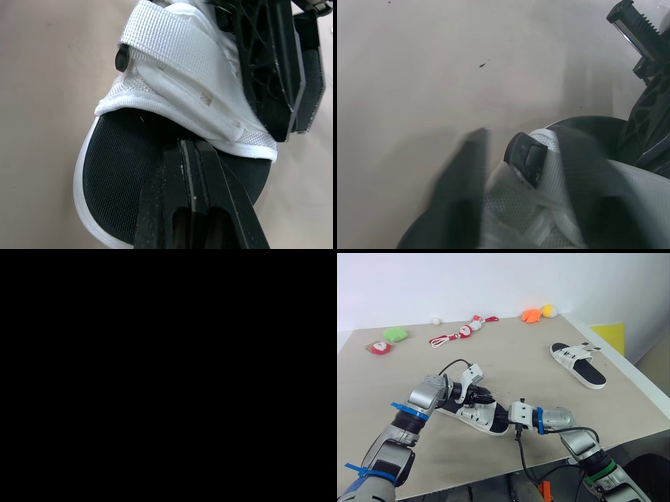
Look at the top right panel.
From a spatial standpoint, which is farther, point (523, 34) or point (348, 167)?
point (523, 34)

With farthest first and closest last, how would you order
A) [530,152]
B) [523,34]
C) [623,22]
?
[523,34]
[623,22]
[530,152]

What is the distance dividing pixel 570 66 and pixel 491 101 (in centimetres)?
9.3

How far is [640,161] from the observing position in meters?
0.101

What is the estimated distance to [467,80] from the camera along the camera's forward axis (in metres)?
0.141

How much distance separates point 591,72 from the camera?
19.4 cm

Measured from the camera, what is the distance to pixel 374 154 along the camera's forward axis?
0.101 meters

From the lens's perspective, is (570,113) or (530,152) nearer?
(530,152)

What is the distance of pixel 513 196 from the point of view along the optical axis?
0.088 meters

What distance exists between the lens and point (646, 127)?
0.346ft

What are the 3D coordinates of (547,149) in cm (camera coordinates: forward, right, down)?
(9.1, 1.9, 1.1)

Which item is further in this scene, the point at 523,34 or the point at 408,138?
the point at 523,34

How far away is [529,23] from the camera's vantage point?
7.78 inches

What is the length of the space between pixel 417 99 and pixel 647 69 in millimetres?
153

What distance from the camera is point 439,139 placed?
0.114 m

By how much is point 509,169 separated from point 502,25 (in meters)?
0.142

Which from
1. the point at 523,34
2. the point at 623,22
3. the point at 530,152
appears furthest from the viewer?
the point at 523,34

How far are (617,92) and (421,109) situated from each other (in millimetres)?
173

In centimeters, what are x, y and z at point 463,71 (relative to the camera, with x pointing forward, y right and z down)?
(14.3, -2.9, -3.6)

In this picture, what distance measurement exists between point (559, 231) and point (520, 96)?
93 millimetres

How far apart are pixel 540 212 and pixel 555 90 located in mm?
107

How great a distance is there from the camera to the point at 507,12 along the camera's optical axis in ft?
0.639

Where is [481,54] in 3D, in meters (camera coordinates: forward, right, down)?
(0.156, -0.017, -0.053)
